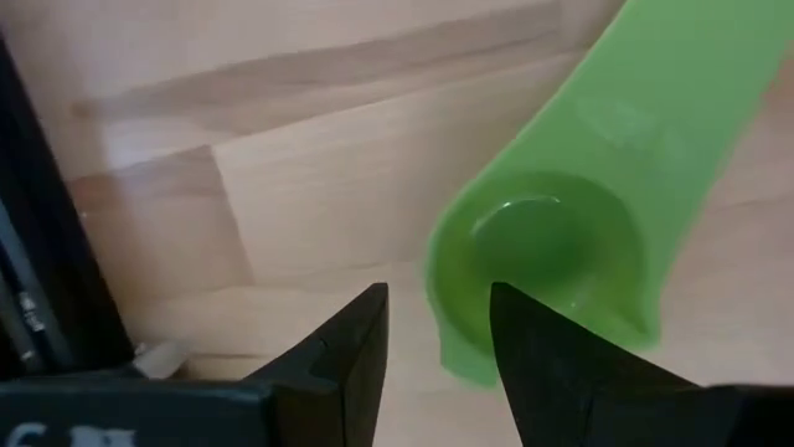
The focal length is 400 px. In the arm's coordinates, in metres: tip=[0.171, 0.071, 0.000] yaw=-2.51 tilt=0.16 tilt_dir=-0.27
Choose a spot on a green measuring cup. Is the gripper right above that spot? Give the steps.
Green measuring cup: at (563, 225)
Going straight down, the gripper lands at: (438, 284)
Offset right in the picture ≈ 0.034 m
Offset up in the picture ≈ 0.018 m
Picture right, in the arm's axes = (cos(yaw), sin(yaw)) = (cos(-2.51), sin(-2.51)) = (-0.807, -0.590)
Picture up, in the arm's axes = (-sin(yaw), cos(yaw)) = (0.590, -0.807)
Move = offset right × picture right + offset up × picture up = 0.034 × (-0.807, -0.590) + 0.018 × (0.590, -0.807) = (-0.017, -0.035) m
New position = tip + move = (0.171, 0.071) + (-0.017, -0.035) = (0.154, 0.036) m
Length of the move = √((-0.017)² + (-0.035)²) = 0.039 m
Lined up (within 0.02 m)? 0.039 ≥ 0.02, so no
